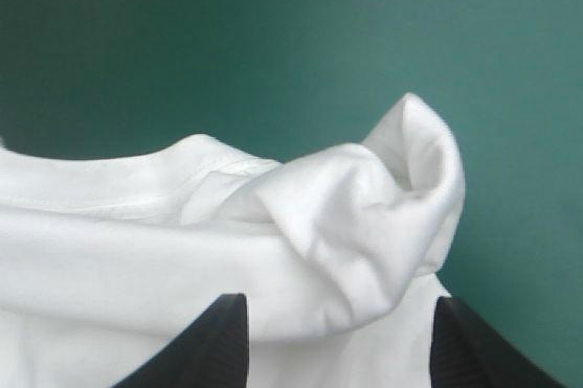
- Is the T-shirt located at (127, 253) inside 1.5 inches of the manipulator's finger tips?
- No
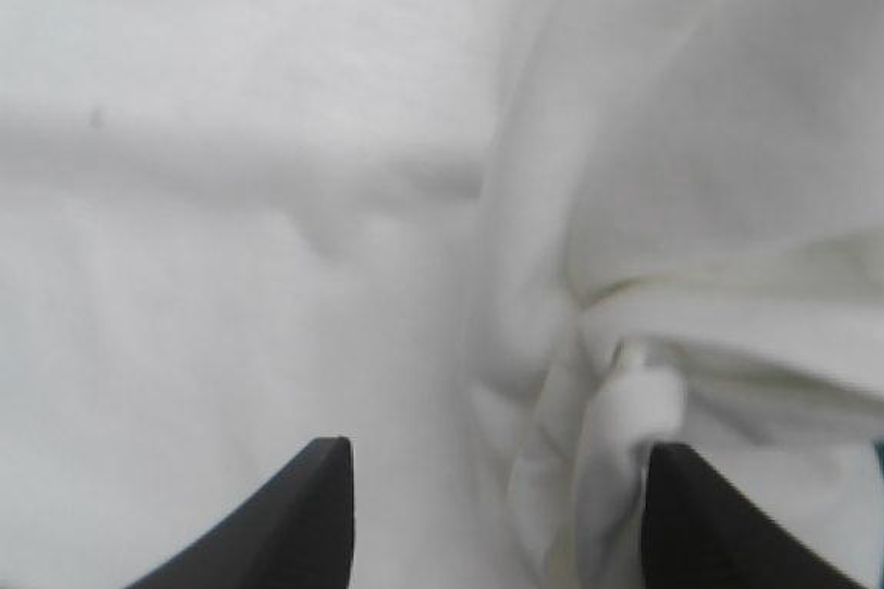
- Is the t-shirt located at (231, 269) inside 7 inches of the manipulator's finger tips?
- Yes
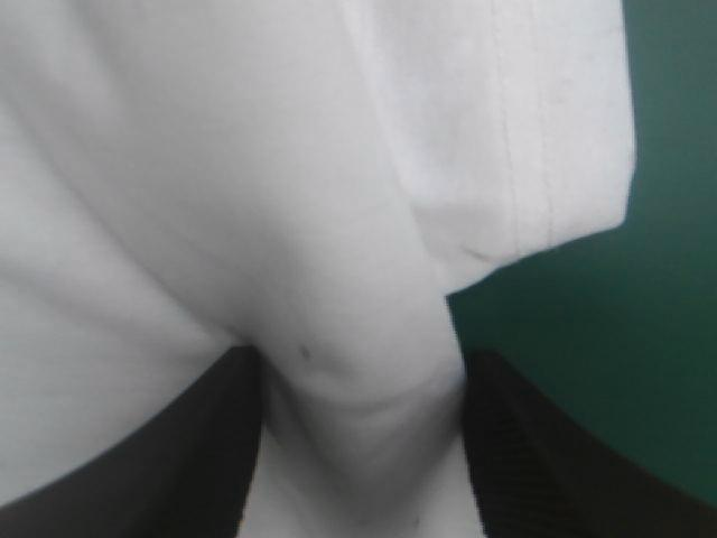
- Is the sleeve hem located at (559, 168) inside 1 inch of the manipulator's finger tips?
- No
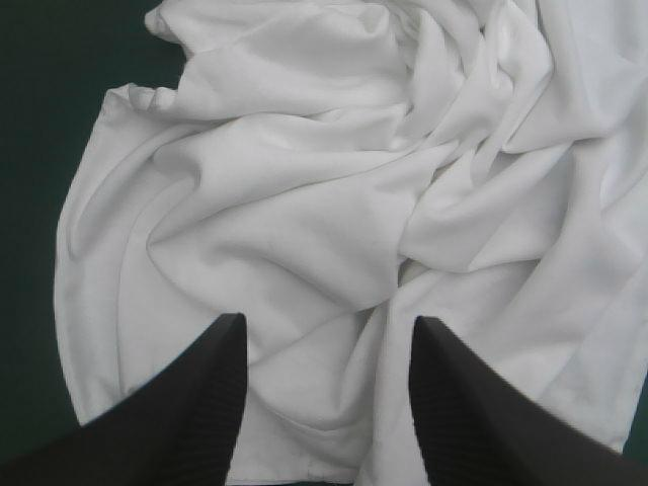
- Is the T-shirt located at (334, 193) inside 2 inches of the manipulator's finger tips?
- No
